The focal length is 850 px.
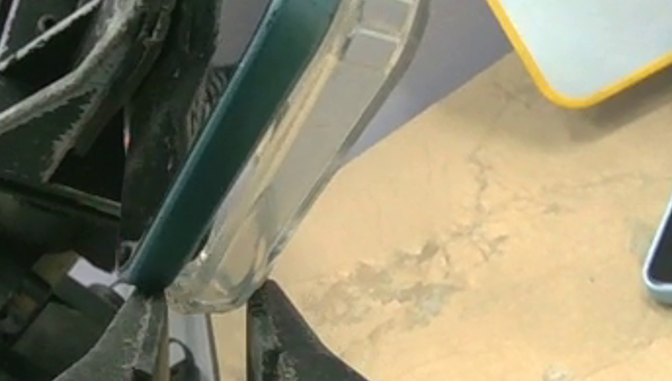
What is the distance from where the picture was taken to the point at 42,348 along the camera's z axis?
0.422 metres

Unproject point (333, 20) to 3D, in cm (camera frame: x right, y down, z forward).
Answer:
(-0.1, -2.1, 10.6)

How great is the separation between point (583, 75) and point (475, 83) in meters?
0.165

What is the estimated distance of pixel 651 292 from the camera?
0.433 metres

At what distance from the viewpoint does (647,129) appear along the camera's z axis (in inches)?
21.20

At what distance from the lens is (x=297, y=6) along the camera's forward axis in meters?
0.106

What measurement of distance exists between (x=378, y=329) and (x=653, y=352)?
0.170 metres

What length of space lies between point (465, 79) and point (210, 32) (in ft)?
1.978

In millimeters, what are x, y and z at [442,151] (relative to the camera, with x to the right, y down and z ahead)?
(77, -29, 656)

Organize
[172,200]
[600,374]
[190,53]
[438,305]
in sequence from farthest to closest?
[438,305] > [600,374] > [190,53] > [172,200]

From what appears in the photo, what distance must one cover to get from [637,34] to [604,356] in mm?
221

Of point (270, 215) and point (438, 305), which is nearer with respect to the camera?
point (270, 215)

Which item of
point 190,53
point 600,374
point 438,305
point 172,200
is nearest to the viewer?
point 172,200

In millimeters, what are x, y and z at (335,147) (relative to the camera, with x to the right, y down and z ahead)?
(-1, -6, 117)

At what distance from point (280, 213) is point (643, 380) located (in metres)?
0.319

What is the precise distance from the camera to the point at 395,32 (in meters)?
0.109

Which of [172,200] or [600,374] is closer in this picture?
[172,200]

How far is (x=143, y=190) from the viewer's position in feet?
0.597

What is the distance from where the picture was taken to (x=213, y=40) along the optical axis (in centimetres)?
16.0

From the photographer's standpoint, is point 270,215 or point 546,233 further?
point 546,233

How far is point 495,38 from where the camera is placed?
29.00 inches

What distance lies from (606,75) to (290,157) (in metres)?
0.469

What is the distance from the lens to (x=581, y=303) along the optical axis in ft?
1.491
